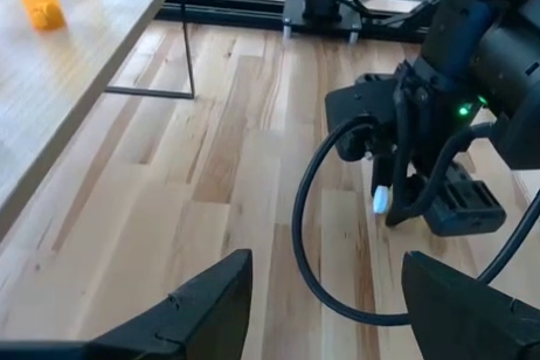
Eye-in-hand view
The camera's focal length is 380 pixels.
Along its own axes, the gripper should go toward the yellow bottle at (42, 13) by 19.0 centimeters left and 9.1 centimeters up.
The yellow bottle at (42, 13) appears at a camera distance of 26.0 centimeters.
